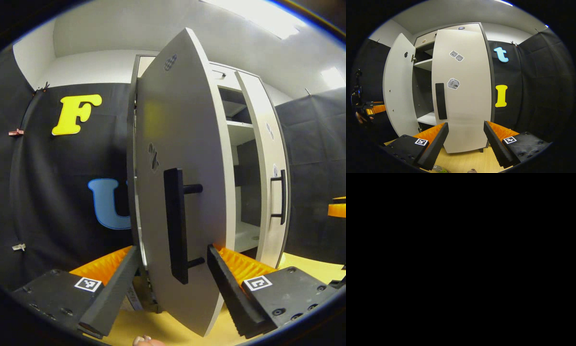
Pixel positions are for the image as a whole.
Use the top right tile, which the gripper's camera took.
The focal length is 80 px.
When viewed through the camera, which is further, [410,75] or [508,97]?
[508,97]

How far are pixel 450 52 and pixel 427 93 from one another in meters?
0.441

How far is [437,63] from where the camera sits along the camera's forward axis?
33.2 centimetres

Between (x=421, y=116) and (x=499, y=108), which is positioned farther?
(x=499, y=108)

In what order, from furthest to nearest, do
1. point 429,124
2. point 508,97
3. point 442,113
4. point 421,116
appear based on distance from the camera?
1. point 508,97
2. point 421,116
3. point 429,124
4. point 442,113

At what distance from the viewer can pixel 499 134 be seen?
0.079 m

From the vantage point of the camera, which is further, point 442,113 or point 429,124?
point 429,124

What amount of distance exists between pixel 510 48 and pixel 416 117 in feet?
4.837

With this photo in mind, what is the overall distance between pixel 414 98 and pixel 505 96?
969 mm

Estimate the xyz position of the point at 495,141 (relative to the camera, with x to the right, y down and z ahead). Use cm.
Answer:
(4.3, 7.9, 6.6)

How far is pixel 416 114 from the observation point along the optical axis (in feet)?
1.516

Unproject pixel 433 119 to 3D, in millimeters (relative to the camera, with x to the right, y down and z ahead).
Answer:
(-202, 268, 487)

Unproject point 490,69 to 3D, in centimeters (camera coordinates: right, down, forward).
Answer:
(13.5, -9.2, 33.2)

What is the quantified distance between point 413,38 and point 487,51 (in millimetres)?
1800

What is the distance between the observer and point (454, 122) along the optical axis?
32.9cm

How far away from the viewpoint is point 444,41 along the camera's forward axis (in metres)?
0.338

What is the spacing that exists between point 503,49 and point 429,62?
1.024m

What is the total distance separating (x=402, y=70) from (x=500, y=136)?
529mm

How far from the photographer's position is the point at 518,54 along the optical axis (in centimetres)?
81.9

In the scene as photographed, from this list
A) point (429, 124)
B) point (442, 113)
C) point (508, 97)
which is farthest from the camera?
point (508, 97)

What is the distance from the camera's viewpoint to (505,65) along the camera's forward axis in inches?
33.80

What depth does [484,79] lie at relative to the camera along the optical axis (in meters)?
0.329

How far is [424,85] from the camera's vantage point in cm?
57.0
